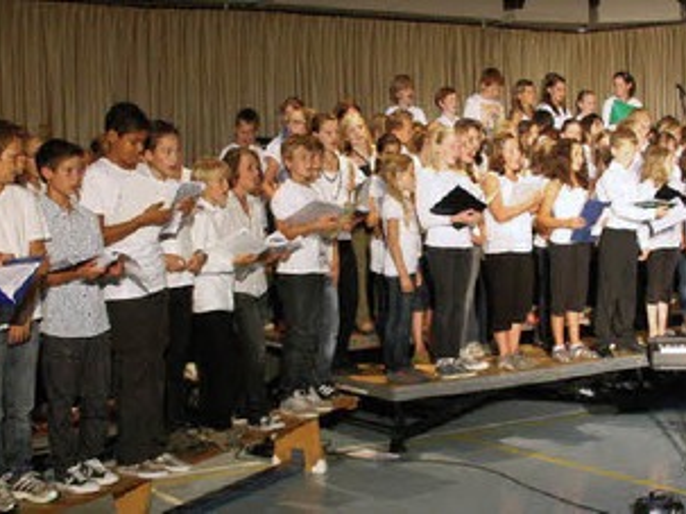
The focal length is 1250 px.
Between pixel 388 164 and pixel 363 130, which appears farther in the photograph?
pixel 363 130

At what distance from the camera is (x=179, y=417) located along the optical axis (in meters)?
6.42

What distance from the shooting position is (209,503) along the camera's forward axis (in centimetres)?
589

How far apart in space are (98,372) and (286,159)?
2154mm

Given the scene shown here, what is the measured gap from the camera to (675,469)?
21.1ft

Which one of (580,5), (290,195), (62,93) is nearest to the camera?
(290,195)

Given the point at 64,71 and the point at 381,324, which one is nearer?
the point at 381,324

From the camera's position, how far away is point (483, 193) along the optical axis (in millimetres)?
7622

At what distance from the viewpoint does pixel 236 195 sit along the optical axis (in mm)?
6962

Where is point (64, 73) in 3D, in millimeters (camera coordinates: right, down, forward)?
(-2885, -1901, 13074)

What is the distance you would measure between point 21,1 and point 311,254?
22.9 ft

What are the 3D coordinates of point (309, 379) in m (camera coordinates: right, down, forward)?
(-0.19, 0.70, 7.18)

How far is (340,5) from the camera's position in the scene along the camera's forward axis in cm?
1505

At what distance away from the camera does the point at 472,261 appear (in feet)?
23.7

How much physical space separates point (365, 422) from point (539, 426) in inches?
42.9

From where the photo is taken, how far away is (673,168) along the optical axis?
867 centimetres

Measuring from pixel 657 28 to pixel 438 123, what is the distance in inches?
428

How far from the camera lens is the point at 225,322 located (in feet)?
21.4

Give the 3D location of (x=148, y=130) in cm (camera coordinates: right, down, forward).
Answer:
(-90, -59, 585)

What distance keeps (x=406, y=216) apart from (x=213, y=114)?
280 inches

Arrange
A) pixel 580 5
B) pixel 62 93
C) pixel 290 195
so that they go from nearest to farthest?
1. pixel 290 195
2. pixel 62 93
3. pixel 580 5

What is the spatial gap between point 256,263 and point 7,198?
1.96 m

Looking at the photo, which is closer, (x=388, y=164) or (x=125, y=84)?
(x=388, y=164)
